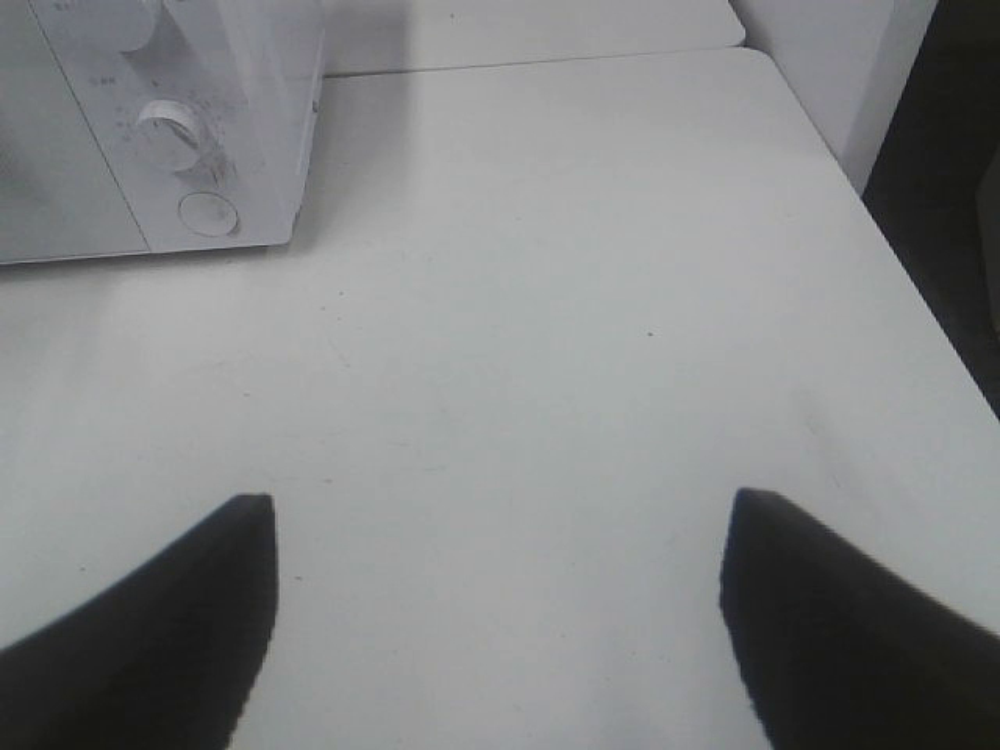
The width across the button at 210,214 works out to 0.03 m.
